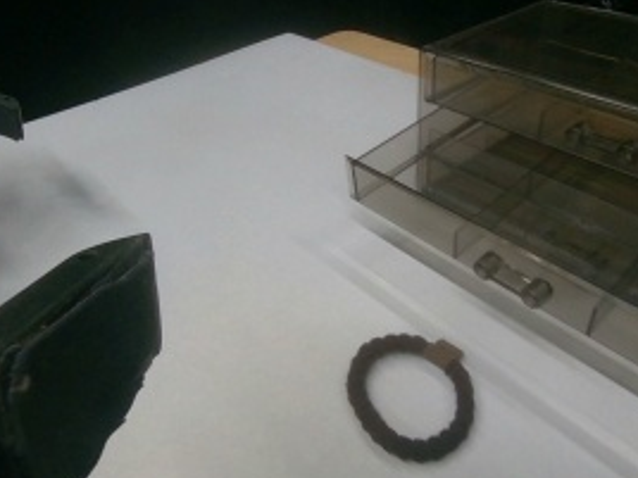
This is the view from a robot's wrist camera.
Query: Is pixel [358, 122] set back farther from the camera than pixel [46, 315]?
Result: yes
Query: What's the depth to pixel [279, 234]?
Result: 34 centimeters
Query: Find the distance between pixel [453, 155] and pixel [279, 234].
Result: 12 centimeters
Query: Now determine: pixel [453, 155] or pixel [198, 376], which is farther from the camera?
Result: pixel [453, 155]
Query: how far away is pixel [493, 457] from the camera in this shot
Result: 21 centimeters
